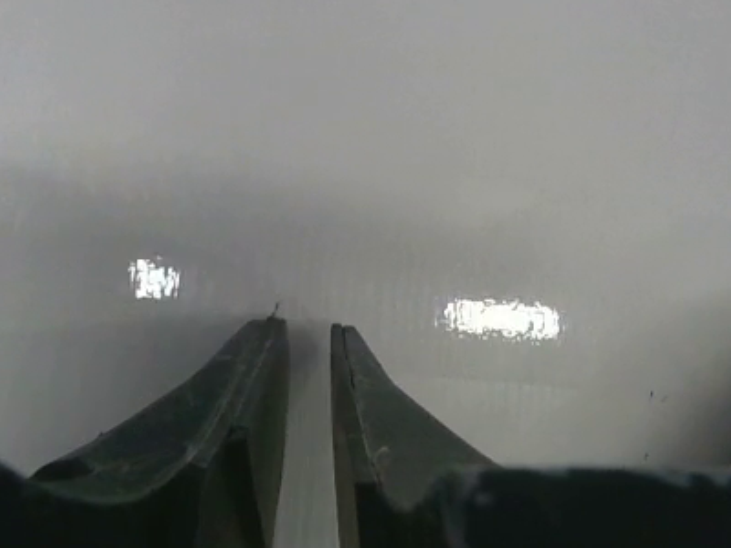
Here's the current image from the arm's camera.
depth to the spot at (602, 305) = 189 mm
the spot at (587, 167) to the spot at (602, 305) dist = 36 mm
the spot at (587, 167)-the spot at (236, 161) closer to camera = the spot at (236, 161)
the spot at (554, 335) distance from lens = 183 mm
